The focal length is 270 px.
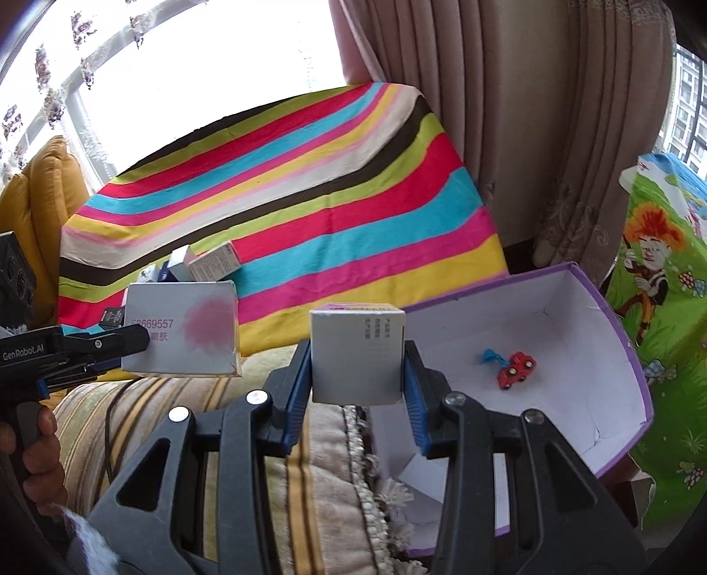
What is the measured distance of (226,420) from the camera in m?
0.064

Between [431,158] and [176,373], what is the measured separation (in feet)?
1.342

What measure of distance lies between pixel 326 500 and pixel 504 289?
280mm

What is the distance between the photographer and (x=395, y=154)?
43.5 cm

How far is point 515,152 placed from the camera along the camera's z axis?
0.638 metres

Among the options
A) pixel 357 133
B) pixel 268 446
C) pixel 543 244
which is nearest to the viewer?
pixel 268 446

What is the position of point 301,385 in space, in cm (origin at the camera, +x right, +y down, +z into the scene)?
(-2.0, 3.8, 8.9)

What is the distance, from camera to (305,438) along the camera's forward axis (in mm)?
150

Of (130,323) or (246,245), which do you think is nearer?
(130,323)

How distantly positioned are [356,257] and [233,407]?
11.23 inches

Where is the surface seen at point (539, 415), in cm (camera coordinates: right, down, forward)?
(5.6, 4.3, 6.2)

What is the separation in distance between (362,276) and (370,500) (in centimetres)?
24.1

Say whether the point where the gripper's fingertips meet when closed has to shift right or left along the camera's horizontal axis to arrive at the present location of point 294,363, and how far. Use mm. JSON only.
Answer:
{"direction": "left", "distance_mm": 25}

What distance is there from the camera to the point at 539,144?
0.626 meters

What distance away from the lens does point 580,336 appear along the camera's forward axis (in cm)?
27.7

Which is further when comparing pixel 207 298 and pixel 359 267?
pixel 359 267

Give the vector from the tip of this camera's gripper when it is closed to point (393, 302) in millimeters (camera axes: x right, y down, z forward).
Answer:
(38, -8, 164)

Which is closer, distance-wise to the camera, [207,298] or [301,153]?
[207,298]

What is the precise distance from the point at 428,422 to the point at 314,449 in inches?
4.34

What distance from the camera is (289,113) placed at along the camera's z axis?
59.6 cm

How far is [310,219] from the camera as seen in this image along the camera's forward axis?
414 millimetres

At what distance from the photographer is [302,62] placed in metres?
0.526

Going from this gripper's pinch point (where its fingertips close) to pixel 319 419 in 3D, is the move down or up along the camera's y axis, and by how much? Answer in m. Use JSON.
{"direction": "down", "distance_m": 0.063}

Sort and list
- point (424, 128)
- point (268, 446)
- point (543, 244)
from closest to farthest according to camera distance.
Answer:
1. point (268, 446)
2. point (424, 128)
3. point (543, 244)

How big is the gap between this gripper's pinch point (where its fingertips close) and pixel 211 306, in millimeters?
107

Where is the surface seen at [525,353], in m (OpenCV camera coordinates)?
(0.236, 0.108, 0.321)

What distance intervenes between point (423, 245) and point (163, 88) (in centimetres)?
77.4
